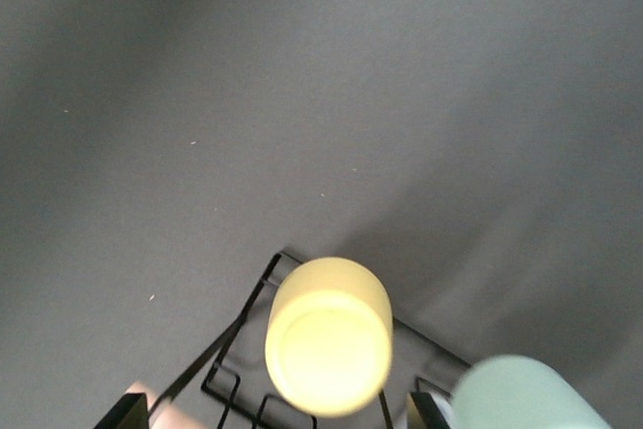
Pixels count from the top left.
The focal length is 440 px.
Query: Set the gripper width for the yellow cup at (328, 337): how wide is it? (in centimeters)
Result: About 5.7 centimeters
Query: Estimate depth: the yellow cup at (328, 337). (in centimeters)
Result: About 19.4 centimeters
